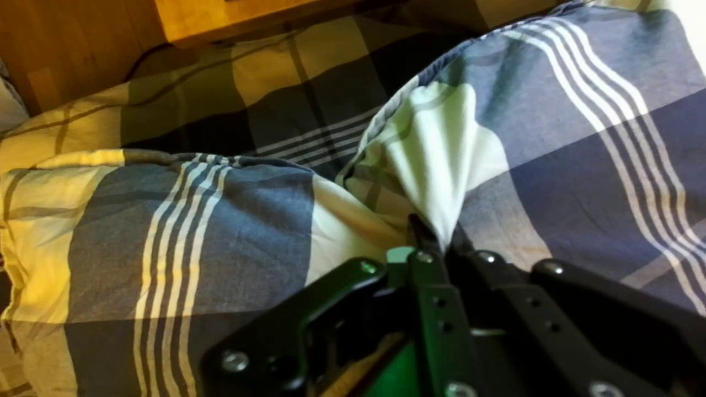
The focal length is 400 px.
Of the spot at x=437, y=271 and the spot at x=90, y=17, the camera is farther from the spot at x=90, y=17.
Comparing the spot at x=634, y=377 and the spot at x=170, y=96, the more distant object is the spot at x=170, y=96.
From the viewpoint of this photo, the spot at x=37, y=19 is 113.5 centimeters away.
